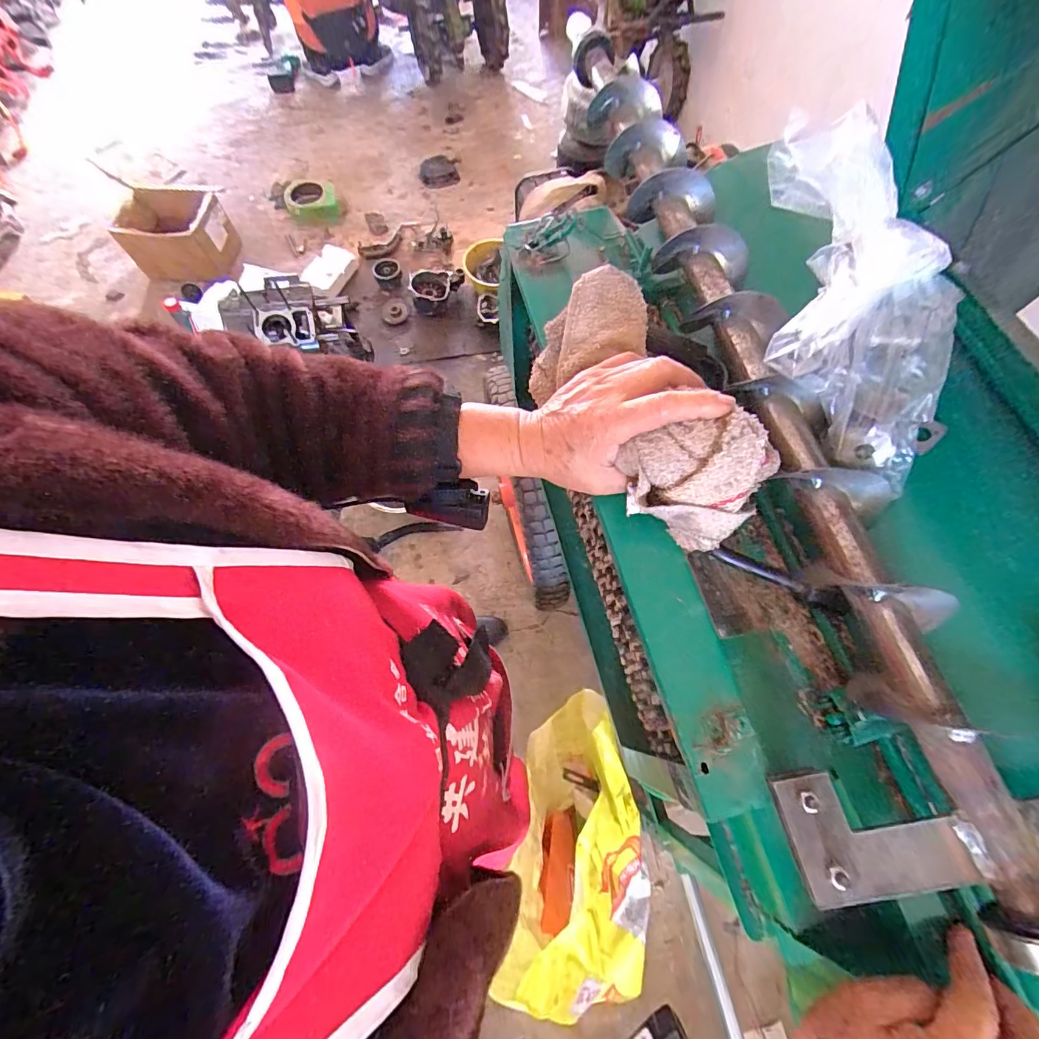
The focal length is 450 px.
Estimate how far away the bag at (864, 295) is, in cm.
30.3
